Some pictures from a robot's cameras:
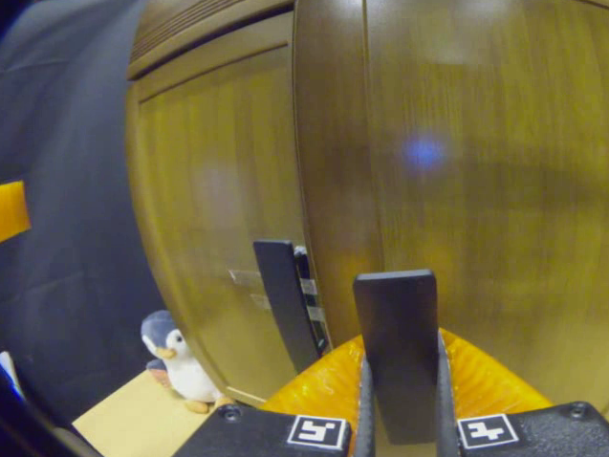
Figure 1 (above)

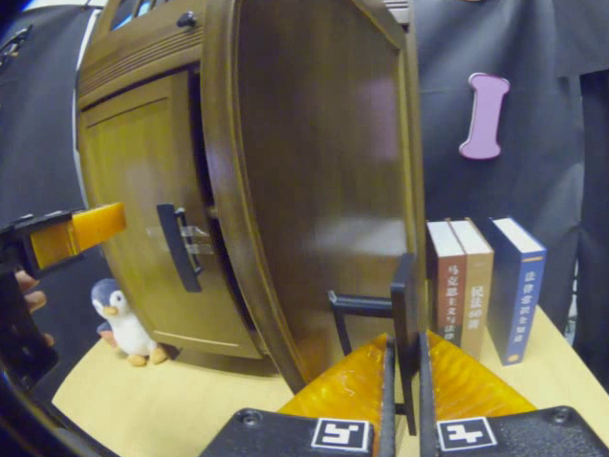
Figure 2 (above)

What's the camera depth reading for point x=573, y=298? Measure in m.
0.856m.
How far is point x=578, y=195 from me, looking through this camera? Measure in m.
0.727m.
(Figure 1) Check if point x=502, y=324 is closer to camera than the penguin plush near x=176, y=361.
Yes.
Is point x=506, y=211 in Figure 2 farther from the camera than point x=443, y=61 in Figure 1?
Yes.
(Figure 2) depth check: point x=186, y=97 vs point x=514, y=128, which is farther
Point x=514, y=128.
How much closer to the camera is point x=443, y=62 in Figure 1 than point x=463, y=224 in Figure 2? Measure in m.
0.378m.
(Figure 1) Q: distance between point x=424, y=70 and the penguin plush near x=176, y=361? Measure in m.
0.577m.
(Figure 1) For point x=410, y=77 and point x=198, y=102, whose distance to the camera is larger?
Point x=198, y=102.
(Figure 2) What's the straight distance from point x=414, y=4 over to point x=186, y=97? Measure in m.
0.850m.
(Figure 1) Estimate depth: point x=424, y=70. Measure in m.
0.145m.
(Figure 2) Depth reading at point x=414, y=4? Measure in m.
0.693m.
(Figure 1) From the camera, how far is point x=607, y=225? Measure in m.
0.116m.
